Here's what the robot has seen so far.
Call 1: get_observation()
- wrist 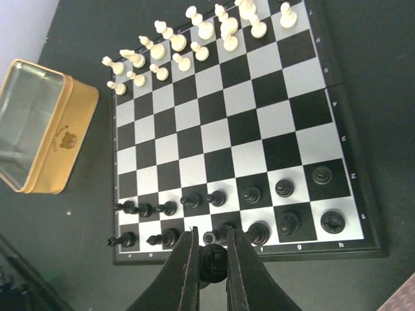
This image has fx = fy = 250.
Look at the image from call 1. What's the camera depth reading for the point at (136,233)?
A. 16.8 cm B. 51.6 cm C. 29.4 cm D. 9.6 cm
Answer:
C
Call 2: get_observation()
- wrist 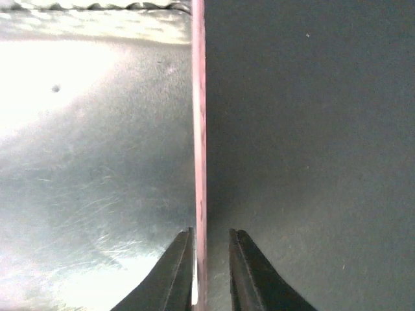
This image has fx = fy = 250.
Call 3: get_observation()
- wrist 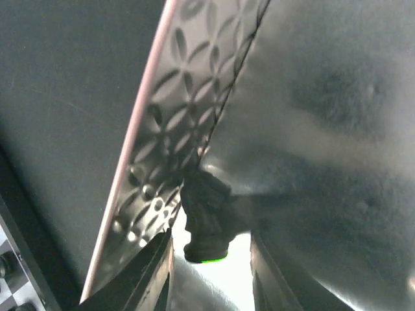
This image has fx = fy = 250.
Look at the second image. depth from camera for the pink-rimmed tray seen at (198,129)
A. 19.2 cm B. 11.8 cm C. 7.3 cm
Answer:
B
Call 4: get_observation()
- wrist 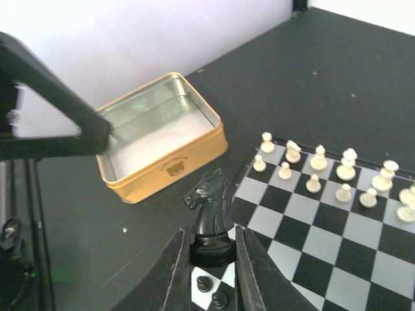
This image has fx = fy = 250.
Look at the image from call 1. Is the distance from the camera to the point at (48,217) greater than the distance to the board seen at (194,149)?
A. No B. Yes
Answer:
B
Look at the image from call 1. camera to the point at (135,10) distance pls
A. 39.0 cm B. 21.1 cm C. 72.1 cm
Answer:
A
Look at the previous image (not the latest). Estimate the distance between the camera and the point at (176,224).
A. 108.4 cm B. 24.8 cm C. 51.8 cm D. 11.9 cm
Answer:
D
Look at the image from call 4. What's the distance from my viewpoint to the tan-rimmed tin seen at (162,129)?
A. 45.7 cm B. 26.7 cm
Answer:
A
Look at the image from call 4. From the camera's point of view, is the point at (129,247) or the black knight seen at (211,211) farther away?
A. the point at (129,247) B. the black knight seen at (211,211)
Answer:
A
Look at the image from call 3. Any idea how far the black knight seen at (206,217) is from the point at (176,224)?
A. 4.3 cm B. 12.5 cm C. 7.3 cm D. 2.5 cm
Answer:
D
